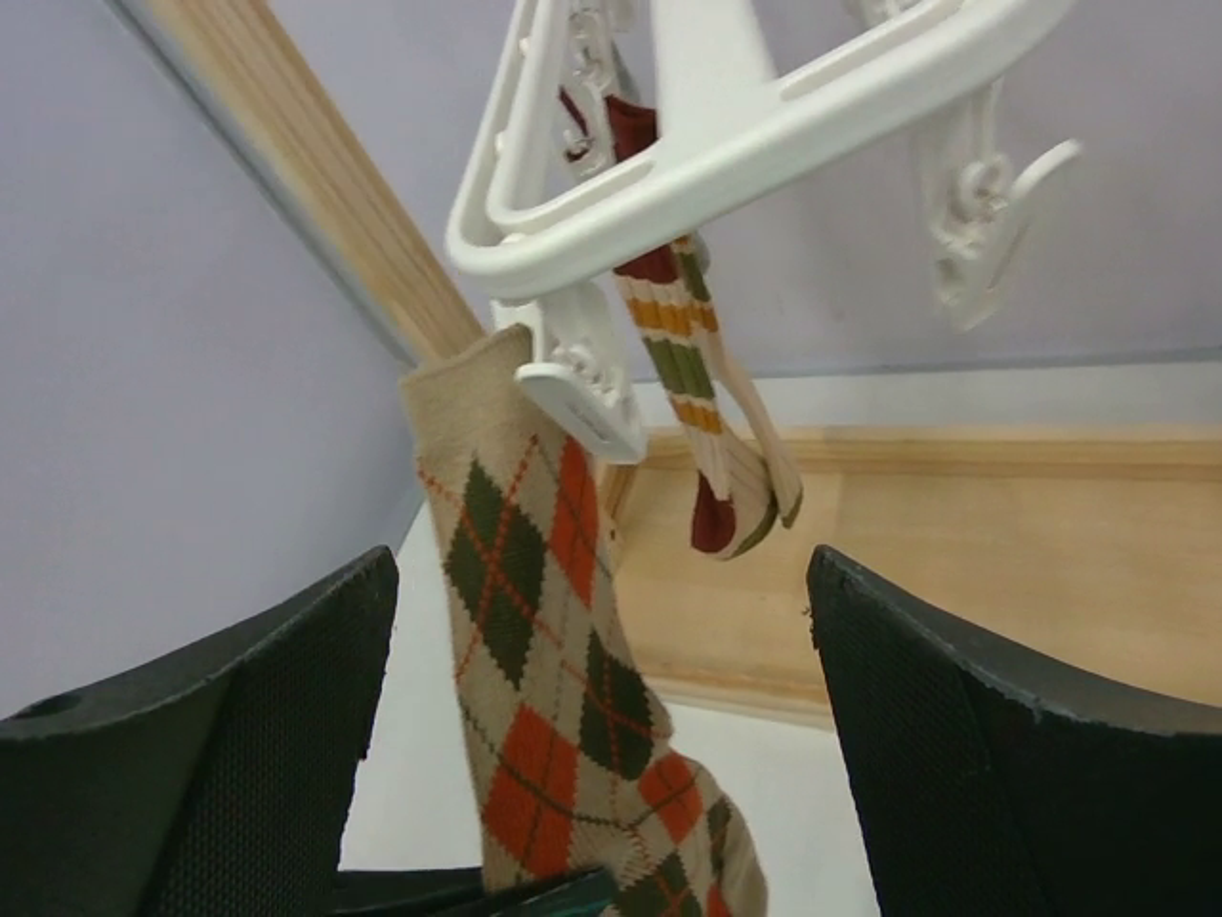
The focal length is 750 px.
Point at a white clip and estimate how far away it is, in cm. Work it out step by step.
Position in the image: (575, 377)
Opposite edges: (528, 396), (623, 359)
Size in pixels = sqrt((623 - 528)**2 + (396 - 359)**2) = 102 px
True size ~ 2.7 cm
Distance = focal length * true size / size in pixels = 750 * 2.7 / 102 = 19.9 cm
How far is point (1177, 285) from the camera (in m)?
0.570
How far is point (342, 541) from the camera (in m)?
0.818
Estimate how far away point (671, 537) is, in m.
0.675
